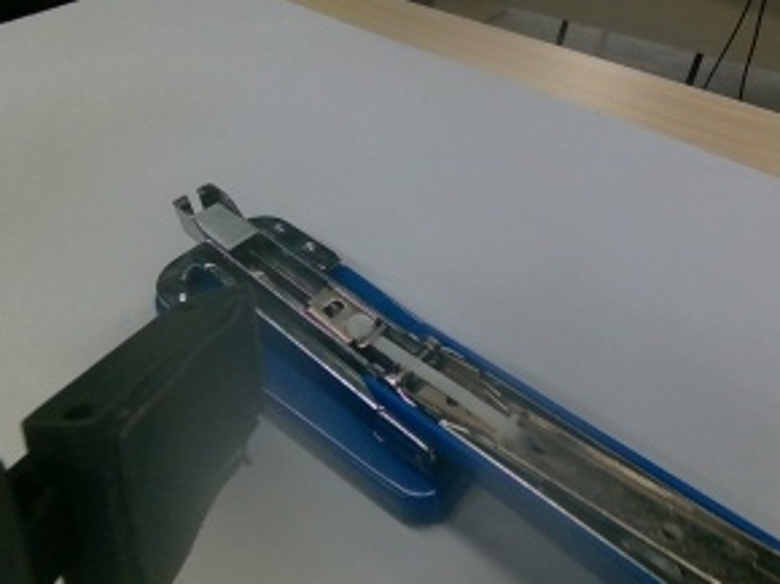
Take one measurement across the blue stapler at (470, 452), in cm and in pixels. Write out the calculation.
Real span ≈ 4.6 cm
Edges: (426, 522), (518, 379)
Span in the image = √((518 − 426)² + (522 − 379)²) = 170 px
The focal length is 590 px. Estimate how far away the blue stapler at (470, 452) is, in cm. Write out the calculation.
Distance from the camera = focal length × real span / span in the image = 590 × 4.6 / 170 = 16.0 cm
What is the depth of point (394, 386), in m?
0.153
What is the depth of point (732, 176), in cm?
27.1
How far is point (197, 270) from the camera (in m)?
0.201
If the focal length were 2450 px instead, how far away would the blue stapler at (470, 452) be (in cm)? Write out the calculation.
Distance from the camera = focal length × real span / span in the image = 2450 × 4.6 / 170 = 66.3 cm
